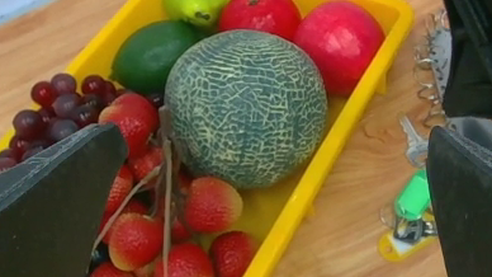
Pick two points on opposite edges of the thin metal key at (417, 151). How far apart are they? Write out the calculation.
Actual size: about 3.6 cm
Endpoints: (413, 124), (420, 167)
Apparent size = sqrt((420 - 413)^2 + (167 - 124)^2) = 44 px
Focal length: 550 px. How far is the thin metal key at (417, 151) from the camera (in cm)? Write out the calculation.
Depth = focal length * actual size / apparent size = 550 * 3.6 / 44 = 45.0 cm
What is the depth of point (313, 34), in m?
0.438
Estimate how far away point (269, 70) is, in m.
0.368
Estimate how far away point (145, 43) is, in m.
0.475
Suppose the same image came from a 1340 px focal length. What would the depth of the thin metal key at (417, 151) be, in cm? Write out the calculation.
Depth = focal length * actual size / apparent size = 1340 * 3.6 / 44 = 109.6 cm
